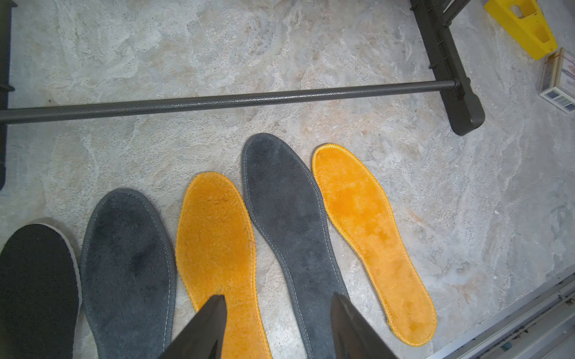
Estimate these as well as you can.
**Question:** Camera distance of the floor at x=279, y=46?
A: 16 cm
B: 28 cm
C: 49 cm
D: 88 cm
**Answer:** B

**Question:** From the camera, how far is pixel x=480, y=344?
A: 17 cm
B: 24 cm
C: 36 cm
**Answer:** B

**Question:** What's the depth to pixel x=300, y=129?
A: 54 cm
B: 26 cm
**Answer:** B

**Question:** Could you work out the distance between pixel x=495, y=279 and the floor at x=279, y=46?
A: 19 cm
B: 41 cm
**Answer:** B

